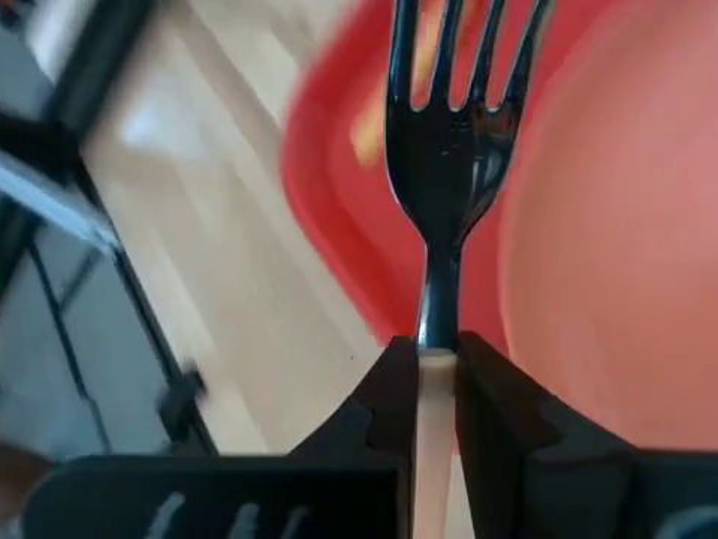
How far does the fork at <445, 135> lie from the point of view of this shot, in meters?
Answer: Somewhere near 0.097 m.
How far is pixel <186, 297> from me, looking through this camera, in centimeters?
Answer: Looks like 34.0 cm.
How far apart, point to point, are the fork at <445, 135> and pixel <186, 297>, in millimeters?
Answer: Close to 283 mm.
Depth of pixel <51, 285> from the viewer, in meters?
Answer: Roughly 0.462 m from the viewpoint.
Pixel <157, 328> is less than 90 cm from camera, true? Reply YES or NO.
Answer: YES.
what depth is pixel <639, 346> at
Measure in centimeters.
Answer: Maybe 17.2 cm.
